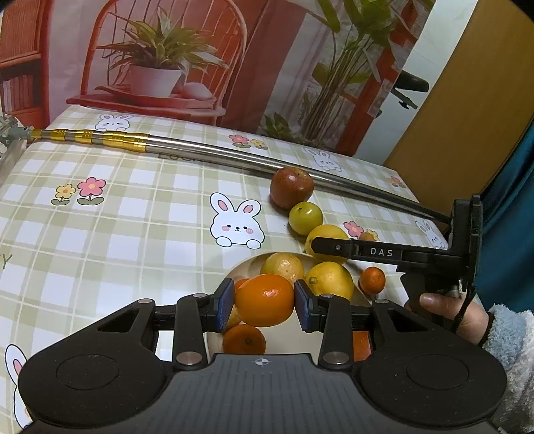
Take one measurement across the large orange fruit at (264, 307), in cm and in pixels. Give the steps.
Actual span ≈ 3.1 cm
Endpoints: (264, 274), (264, 327)
Span in pixels = 327 − 274 = 53 px
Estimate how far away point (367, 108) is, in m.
0.728
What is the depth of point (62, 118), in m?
0.354
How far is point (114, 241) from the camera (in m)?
0.244
